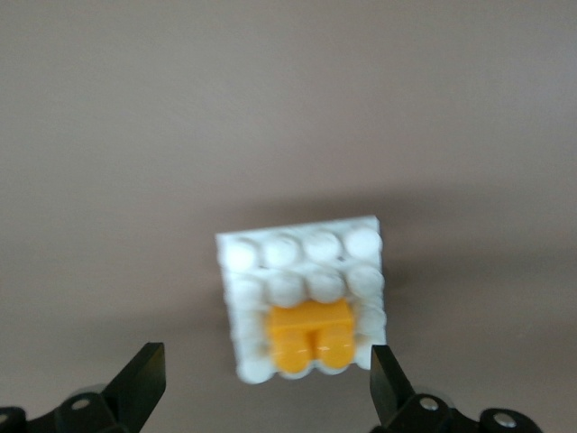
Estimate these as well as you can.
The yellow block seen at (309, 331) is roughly 4 centimetres across.
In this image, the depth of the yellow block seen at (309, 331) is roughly 25 centimetres.
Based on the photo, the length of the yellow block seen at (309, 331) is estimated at 6 centimetres.
